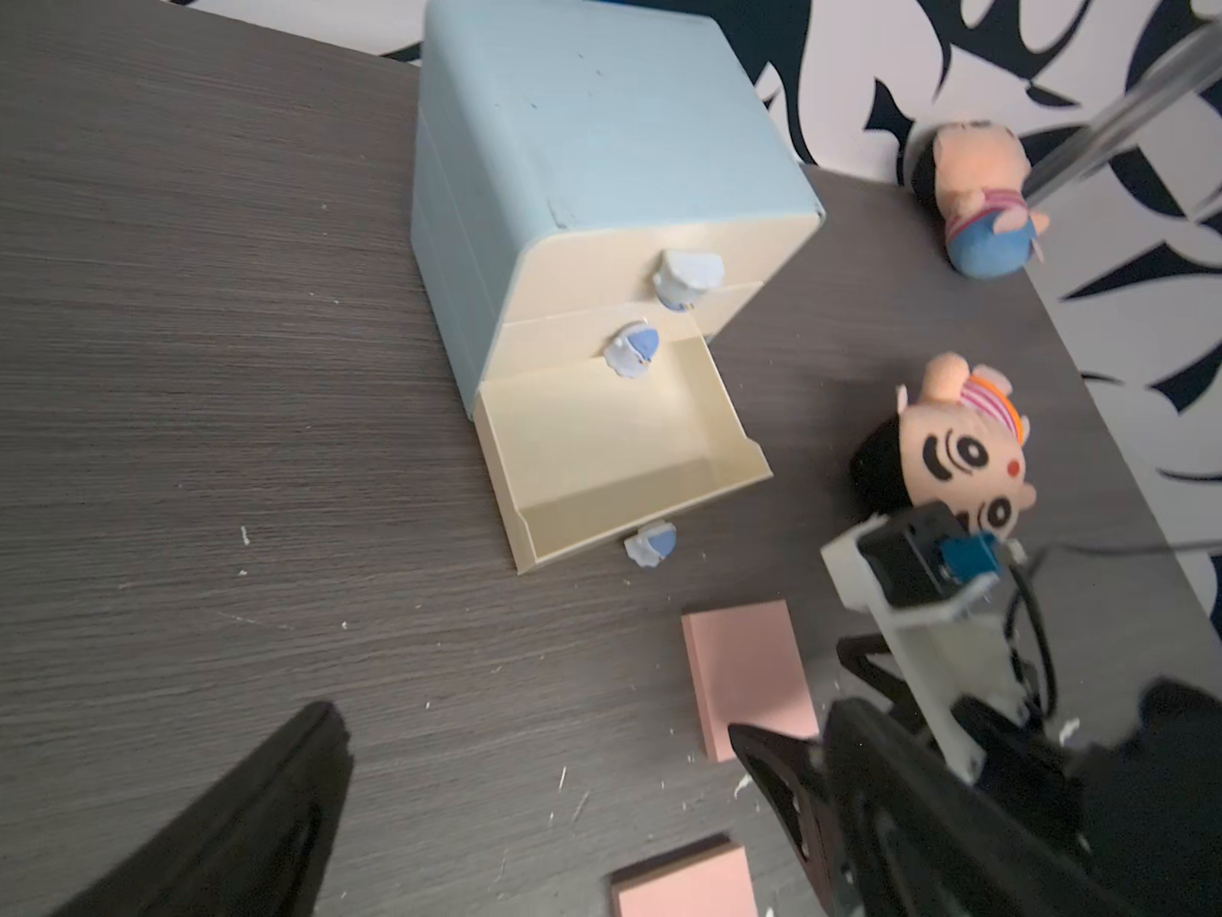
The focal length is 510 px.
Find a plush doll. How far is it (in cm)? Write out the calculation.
Position in the image: (984, 166)
Endpoints: (971, 122), (1006, 273)
Apparent size = √((1006 − 971)² + (273 − 122)²) = 155 px
Actual size ≈ 16.4 cm
Distance = focal length × actual size ÷ apparent size = 510 × 16.4 ÷ 155 = 54.0 cm
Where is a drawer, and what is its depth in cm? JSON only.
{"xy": [606, 450], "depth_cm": 34.3}
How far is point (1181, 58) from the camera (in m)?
0.574
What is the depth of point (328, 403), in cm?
30.4
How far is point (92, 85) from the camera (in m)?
0.329
